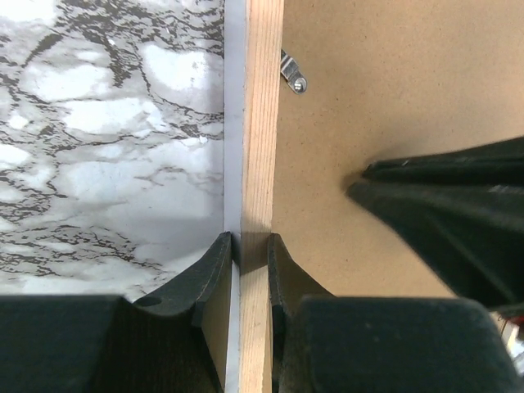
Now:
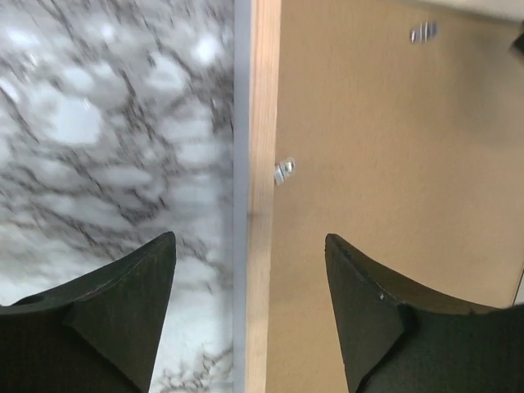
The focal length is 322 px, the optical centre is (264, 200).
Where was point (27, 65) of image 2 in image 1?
out of view
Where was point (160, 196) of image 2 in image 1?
[48, 182]
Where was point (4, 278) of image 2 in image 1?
out of view
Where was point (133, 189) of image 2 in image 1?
[3, 174]
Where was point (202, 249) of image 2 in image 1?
[127, 246]
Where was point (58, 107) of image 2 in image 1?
out of view
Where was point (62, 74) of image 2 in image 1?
out of view
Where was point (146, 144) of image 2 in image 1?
[10, 106]
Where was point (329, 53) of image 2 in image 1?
out of view
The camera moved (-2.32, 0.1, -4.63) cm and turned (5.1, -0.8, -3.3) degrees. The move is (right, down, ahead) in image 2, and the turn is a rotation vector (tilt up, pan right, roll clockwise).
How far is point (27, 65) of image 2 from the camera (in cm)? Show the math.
Same point in image 1: out of view, so can't triangulate
Depth by eye ≈ 12.5 cm
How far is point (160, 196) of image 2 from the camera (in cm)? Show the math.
Same point in image 1: (48, 182)
Lens distortion: small
Corrected for the turn = (48, 182) rotated by (-5.1, 0.8, 3.3) degrees = (56, 199)
Disparity in x = 56 - 160 = -104 px
Pixels from centre = 56 - 264 = -208 px
Depth = (focal length · move right - pixels from centre · move ahead) / disparity = (322 · (-2.32) - (-208) · (-4.63)) / (-104) = (-747.04 - 963.04) / (-104) = -1710.08 / (-104) = 16.4 cm
